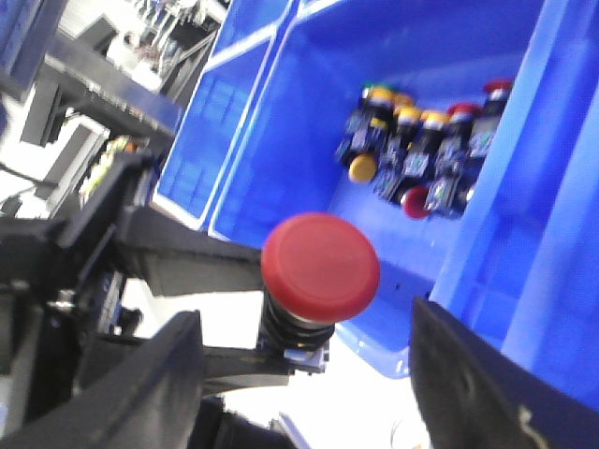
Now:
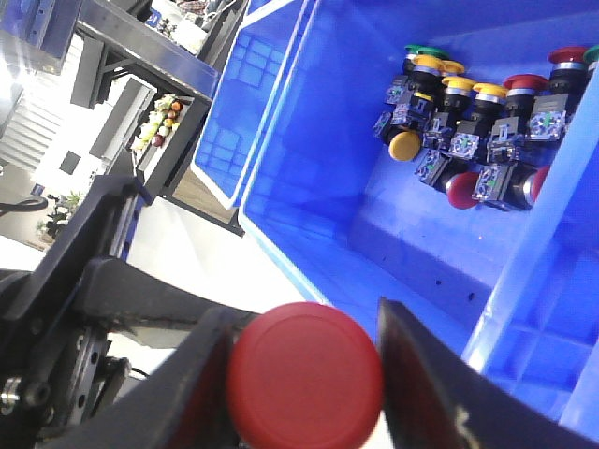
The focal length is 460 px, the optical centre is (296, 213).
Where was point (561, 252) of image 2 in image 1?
[499, 219]
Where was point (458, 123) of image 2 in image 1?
[409, 147]
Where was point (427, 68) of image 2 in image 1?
[380, 102]
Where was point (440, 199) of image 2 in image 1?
[396, 213]
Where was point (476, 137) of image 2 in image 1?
[426, 157]
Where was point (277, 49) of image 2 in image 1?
[240, 88]
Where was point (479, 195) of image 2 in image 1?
[430, 205]
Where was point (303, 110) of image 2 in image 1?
[270, 137]
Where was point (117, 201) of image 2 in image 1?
[134, 173]
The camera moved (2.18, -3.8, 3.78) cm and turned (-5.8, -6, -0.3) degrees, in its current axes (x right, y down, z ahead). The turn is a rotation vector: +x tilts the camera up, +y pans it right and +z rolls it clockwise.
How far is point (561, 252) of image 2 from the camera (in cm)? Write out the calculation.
Match in image 1: (499, 219)
Lens distortion: small
Without the rotation = (499, 219) rotated by (5.8, 6, 0.3) degrees = (561, 173)
Disparity in y = 173 - 252 = -79 px
Pixels from centre = 173 - 213 = -40 px
Depth = (focal length · move down - pixels from centre · move ahead) / disparity = (460 · (-3.8) - (-40) · 3.78) / (-79) = (-1748 - (-151.2)) / (-79) = -1596.8 / (-79) = 20.2 cm
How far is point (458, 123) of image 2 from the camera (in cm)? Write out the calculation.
Match in image 1: (409, 147)
Lens distortion: small
Without the rotation = (409, 147) rotated by (5.8, 6, 0.3) degrees = (465, 96)
Disparity in y = 96 - 123 = -27 px
Pixels from centre = 96 - 213 = -117 px
Depth = (focal length · move down - pixels from centre · move ahead) / disparity = (460 · (-3.8) - (-117) · 3.78) / (-27) = (-1748 - (-442.26)) / (-27) = -1305.74 / (-27) = 48.4 cm
